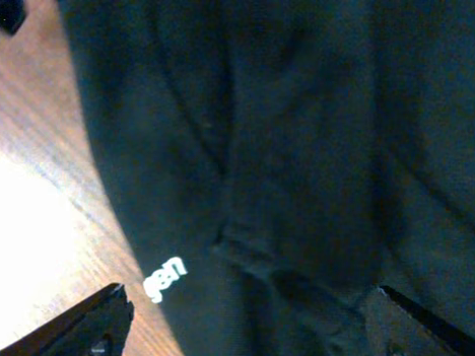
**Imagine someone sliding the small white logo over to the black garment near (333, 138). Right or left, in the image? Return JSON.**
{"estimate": "right"}

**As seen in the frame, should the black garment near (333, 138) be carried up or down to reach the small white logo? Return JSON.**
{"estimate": "down"}

